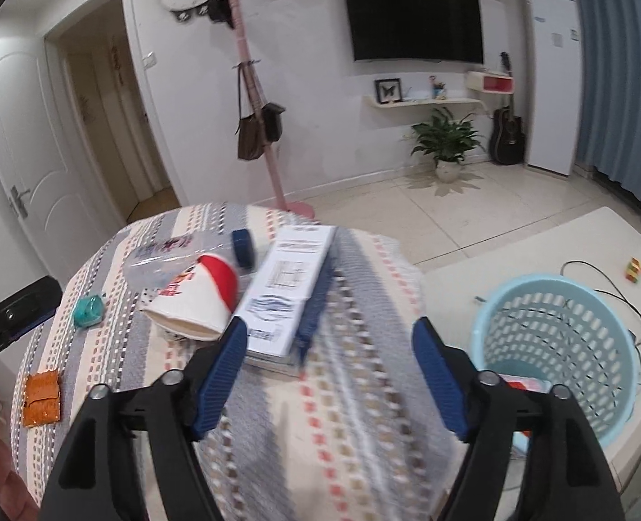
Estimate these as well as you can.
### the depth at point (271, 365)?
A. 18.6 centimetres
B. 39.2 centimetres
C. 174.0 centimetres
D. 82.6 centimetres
A

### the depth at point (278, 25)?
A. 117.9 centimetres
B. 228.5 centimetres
A

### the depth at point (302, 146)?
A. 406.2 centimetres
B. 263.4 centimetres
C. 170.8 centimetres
C

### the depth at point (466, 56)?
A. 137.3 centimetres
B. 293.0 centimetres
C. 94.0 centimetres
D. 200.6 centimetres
A

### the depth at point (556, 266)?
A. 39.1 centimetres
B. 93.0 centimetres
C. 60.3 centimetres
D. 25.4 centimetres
C

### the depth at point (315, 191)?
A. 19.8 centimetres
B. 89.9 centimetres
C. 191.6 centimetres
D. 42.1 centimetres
C

